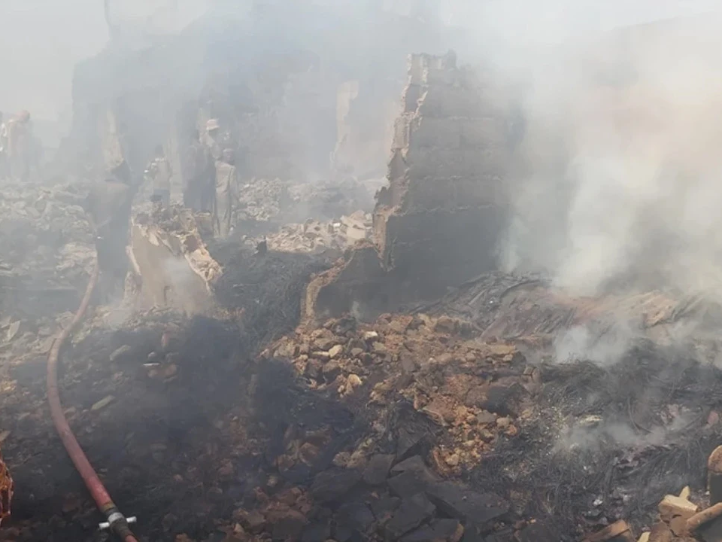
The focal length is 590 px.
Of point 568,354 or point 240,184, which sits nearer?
point 568,354

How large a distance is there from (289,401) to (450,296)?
14.5 feet

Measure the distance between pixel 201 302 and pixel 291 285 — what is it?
2.28 metres

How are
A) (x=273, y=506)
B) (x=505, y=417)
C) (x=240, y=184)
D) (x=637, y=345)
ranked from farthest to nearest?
(x=240, y=184)
(x=637, y=345)
(x=505, y=417)
(x=273, y=506)

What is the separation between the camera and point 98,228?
15810 mm

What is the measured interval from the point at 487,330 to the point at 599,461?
3747mm

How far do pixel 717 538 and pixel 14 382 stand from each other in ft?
30.5

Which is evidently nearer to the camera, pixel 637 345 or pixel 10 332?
pixel 637 345

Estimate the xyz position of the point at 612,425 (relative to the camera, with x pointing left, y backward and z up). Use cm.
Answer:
(-261, -627, -161)

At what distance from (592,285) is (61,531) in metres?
8.62

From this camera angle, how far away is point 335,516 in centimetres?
536

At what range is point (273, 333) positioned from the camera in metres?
9.77

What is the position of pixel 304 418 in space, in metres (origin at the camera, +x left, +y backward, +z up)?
(0.67, -6.94, -1.73)

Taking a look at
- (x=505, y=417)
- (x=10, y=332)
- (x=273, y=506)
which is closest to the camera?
(x=273, y=506)

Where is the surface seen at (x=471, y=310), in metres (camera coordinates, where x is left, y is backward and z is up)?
(-1.87, -10.18, -0.67)

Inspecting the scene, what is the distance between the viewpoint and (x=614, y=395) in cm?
664

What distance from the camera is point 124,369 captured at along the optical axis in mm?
8950

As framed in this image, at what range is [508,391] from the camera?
22.3 feet

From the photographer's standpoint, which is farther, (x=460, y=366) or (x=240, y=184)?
(x=240, y=184)

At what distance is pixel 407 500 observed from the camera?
5371mm

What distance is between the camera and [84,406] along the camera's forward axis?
7735mm

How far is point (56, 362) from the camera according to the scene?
9.47m

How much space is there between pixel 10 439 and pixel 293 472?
342 cm
